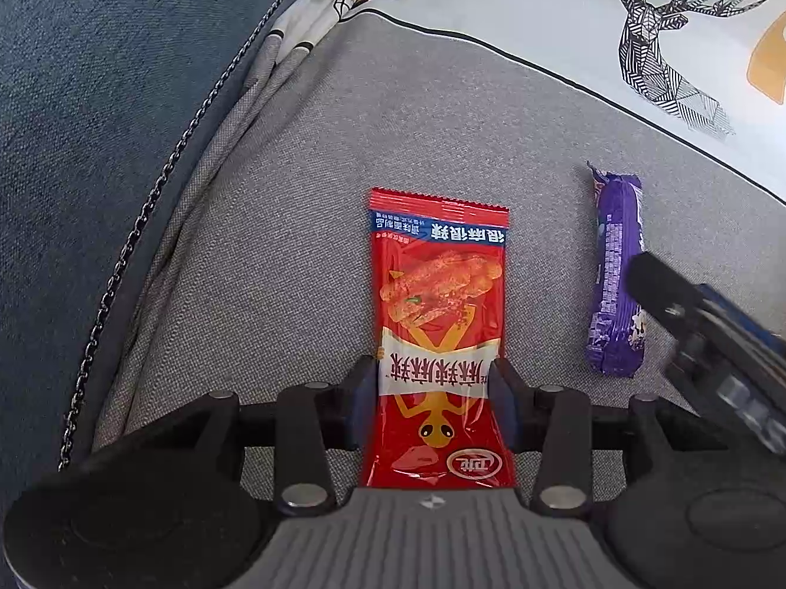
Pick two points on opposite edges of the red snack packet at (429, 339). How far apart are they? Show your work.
True span ~ 4.7 cm
Endpoints: (376, 338), (501, 342)
Apparent span = sqrt((501 - 376)**2 + (342 - 338)**2) = 125 px
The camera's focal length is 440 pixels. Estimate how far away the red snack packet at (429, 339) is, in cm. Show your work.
Depth = focal length * true span / apparent span = 440 * 4.7 / 125 = 16.5 cm
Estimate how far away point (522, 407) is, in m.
0.102
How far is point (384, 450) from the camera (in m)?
0.140
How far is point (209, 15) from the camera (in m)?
0.134
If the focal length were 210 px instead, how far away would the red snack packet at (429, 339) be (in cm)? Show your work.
Depth = focal length * true span / apparent span = 210 * 4.7 / 125 = 7.9 cm
